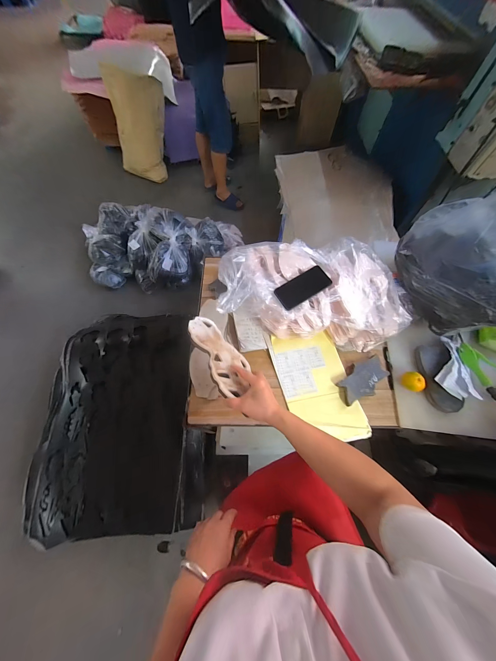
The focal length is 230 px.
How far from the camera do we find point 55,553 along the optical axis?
111.4 cm

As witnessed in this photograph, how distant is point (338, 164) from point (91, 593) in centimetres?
253.5

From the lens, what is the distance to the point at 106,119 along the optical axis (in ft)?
5.881

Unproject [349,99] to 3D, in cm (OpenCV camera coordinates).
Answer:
(78.0, -177.7, 178.6)

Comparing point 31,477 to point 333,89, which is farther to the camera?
point 333,89

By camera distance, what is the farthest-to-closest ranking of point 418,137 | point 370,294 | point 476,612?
point 418,137 → point 370,294 → point 476,612

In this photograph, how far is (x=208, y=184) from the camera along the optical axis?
1940 mm

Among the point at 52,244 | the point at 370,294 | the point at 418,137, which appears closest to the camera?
the point at 370,294

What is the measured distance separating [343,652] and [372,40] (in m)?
2.094

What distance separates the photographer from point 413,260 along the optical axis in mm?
684

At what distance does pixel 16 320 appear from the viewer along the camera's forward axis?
4.755 ft

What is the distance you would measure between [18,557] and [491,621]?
1903 millimetres

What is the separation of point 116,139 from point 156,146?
0.324 m

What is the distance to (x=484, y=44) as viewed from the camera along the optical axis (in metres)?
0.909

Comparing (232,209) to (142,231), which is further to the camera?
(232,209)

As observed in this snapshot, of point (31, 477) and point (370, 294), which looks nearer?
point (370, 294)

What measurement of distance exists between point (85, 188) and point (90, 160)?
0.254 meters

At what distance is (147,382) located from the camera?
3.325 feet

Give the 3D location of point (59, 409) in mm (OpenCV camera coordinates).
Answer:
(-809, 340, 994)

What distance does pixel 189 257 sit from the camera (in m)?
1.525

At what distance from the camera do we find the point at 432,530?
0.856ft

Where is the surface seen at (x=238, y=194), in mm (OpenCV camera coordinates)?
(-86, -1247, 2118)

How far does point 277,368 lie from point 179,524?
712 millimetres
